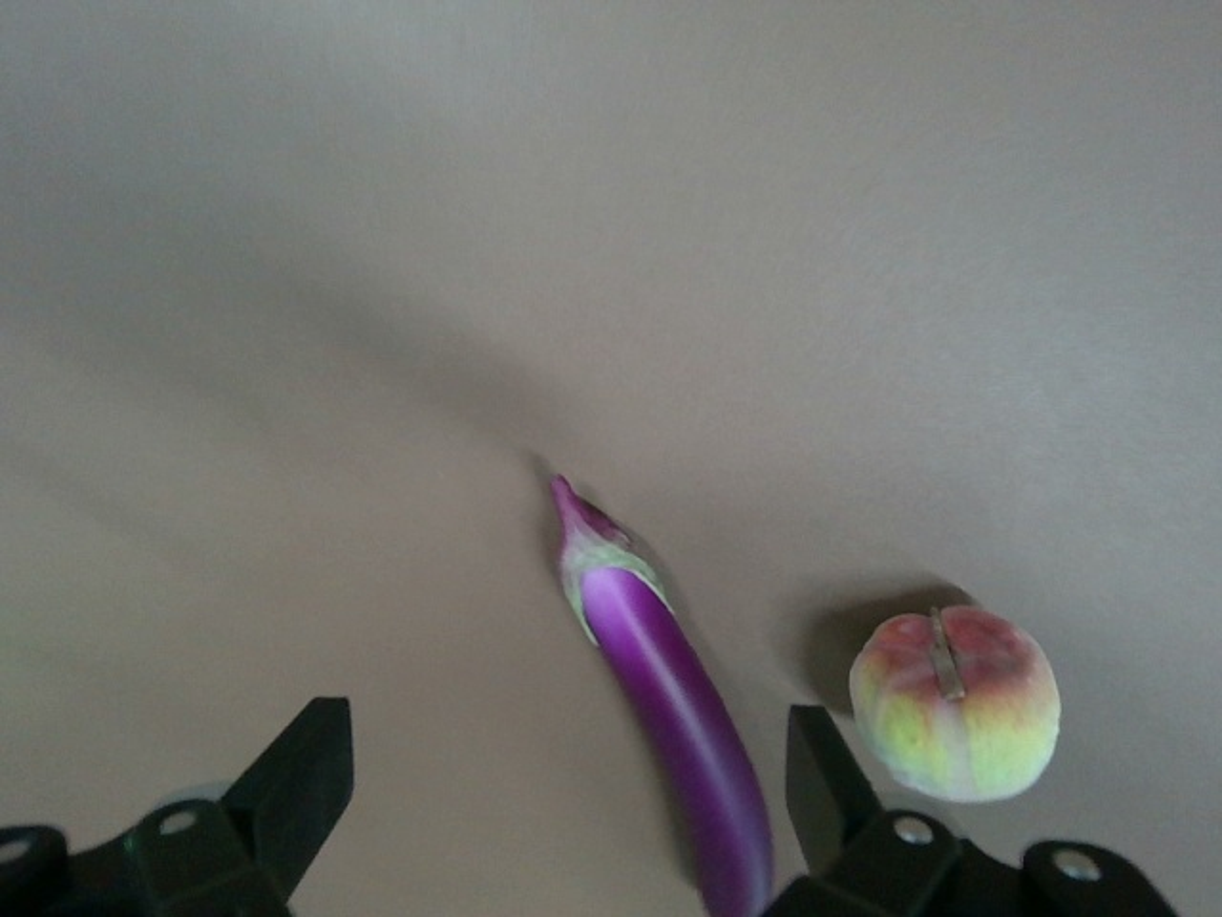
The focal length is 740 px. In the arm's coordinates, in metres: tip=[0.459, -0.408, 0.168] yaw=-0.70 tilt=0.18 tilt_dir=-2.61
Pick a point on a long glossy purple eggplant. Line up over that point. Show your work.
Long glossy purple eggplant: pixel (613, 591)
Going straight down, the gripper lands at: (613, 524)
Error right in the image ≈ 0.001 m
Error up in the image ≈ -0.023 m
Image right, in the arm's axes = (cos(yaw), sin(yaw)) = (cos(-0.70), sin(-0.70)) = (0.765, -0.644)
Image up, in the arm's axes = (-sin(yaw), cos(yaw)) = (0.644, 0.765)
Move = error right * image right + error up * image up = 0.001 * (0.765, -0.644) + (-0.023) * (0.644, 0.765) = (-0.014, -0.018) m
Goal = tip + move = (0.459, -0.408) + (-0.014, -0.018) = (0.445, -0.426) m
Length of the move = sqrt((-0.014)^2 + (-0.018)^2) = 0.023 m
Lined up to begin with (within 0.02 m)? 0.023 >= 0.02, so no
